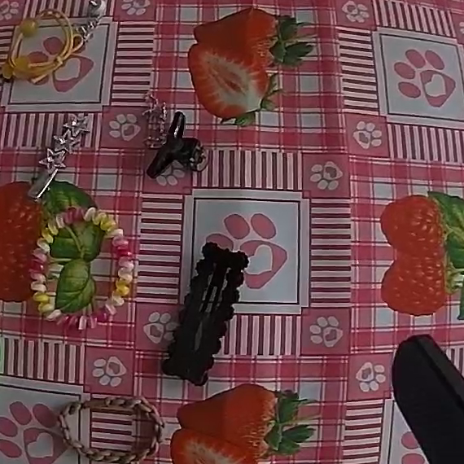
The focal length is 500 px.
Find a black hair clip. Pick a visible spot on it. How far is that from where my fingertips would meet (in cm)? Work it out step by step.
Where the fingertips would meet: pixel (183, 336), depth ≈ 12.9 cm
Black hair clip: pixel (207, 312), depth ≈ 28.1 cm
Forward = object depth - fingertip depth = 28.1 - 12.9 = 15.2 cm
Right of the fingertips ≈ 1.5 cm
Down from the fingertips ≈ 2.8 cm
Total distance = sqrt(forward^2 + right^2 + down^2) = sqrt(15.2^2 + 1.5^2 + 2.8^2) = 15.5 cm
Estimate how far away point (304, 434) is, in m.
0.268
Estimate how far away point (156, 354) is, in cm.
28.4
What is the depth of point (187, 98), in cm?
31.8
